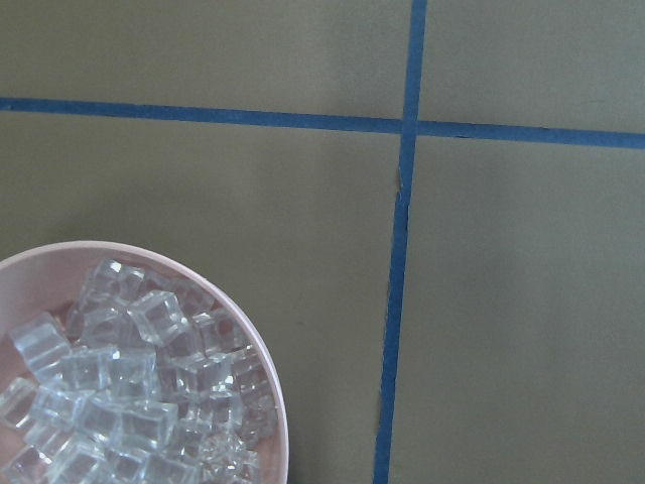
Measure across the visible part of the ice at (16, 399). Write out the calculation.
Actual span: about 2.9 cm
Endpoints: (13, 427), (20, 377)
Apparent span = sqrt((20 - 13)^2 + (427 - 377)^2) = 50 px
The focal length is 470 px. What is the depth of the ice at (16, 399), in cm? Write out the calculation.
Distance = focal length * actual span / apparent span = 470 * 2.9 / 50 = 27.3 cm
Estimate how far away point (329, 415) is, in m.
0.311
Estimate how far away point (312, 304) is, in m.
0.315
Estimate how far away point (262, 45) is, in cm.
32.7
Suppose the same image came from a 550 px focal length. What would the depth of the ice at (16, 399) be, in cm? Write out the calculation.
Distance = focal length * actual span / apparent span = 550 * 2.9 / 50 = 31.9 cm
